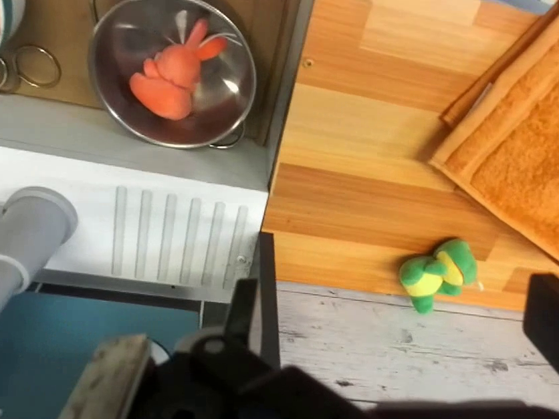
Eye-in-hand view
Weighing the grey plastic faucet near column 23, row 233 against the shiny steel pot near column 222, row 111 for camera distance, the nearer is the grey plastic faucet.
The physical length of the small green-and-yellow plush toy near column 436, row 272 comes to roughly 6.2 centimeters.
From the viewpoint of this photo, the striped wooden bench near column 366, row 120 is 35.2 centimeters away.
